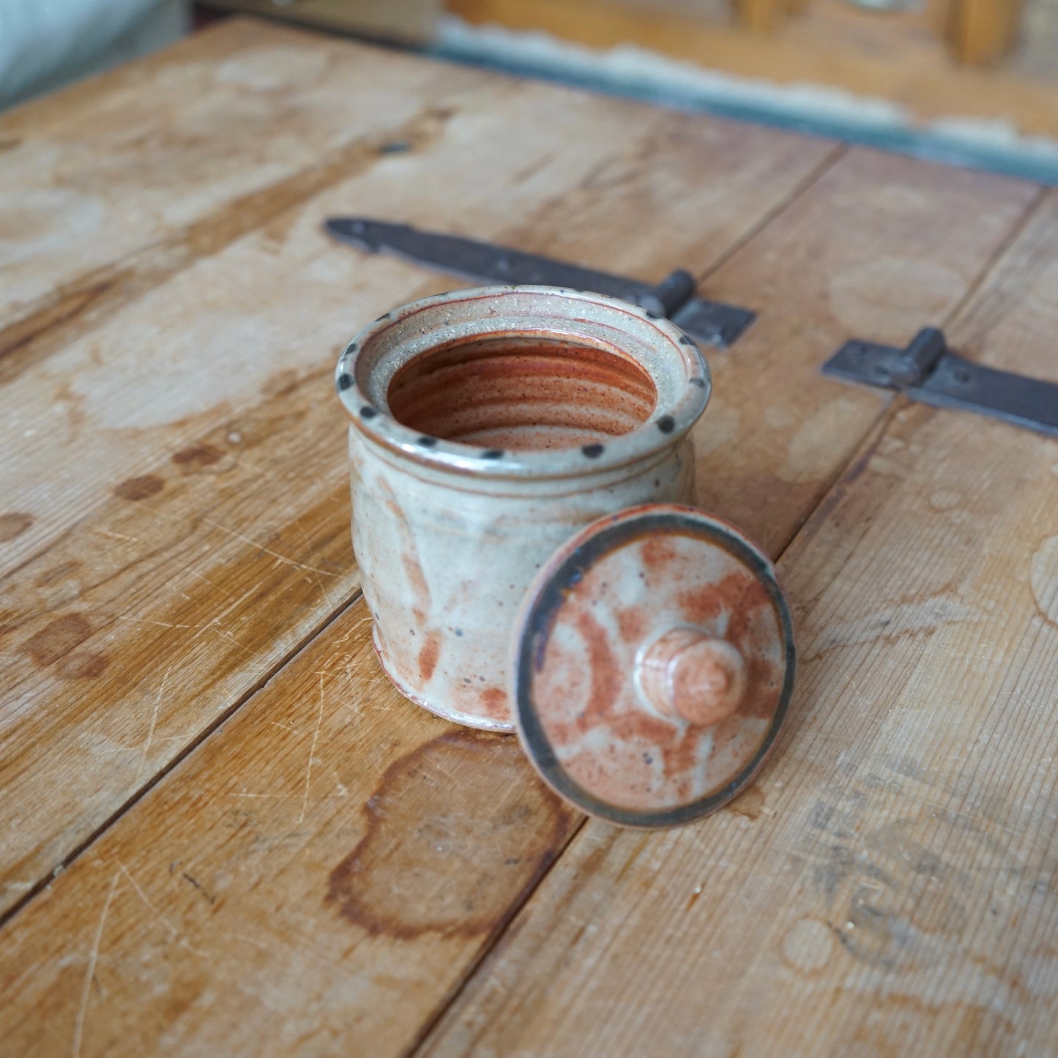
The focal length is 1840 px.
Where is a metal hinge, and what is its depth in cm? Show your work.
Location: (547, 274)
Endpoints: (328, 223), (750, 322)
Size in the image = √((750 − 328)² + (322 − 223)²) = 433 px
Physical size ≈ 16.9 cm
Distance = focal length × physical size / size in the image = 1840 × 16.9 / 433 = 71.8 cm
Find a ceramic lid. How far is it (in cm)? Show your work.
Location: (652, 665)
Endpoints: (623, 824), (684, 507)
Size in the image = √((684 − 623)² + (824 − 507)²) = 323 px
Physical size ≈ 8.1 cm
Distance = focal length × physical size / size in the image = 1840 × 8.1 / 323 = 46.1 cm
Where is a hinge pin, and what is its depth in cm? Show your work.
Location: (918, 358)
Endpoints: (896, 386), (941, 330)
Size in the image = √((941 − 896)² + (386 − 330)²) = 72 px
Physical size ≈ 2.6 cm
Distance = focal length × physical size / size in the image = 1840 × 2.6 / 72 = 66.4 cm
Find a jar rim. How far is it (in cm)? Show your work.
Location: (532, 314)
Endpoints: (335, 371), (710, 378)
Size in the image = √((710 − 335)² + (378 − 371)²) = 375 px
Physical size ≈ 10.1 cm
Distance = focal length × physical size / size in the image = 1840 × 10.1 / 375 = 49.6 cm
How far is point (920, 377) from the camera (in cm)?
65.5
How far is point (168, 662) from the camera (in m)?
0.533
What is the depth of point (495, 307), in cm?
52.5
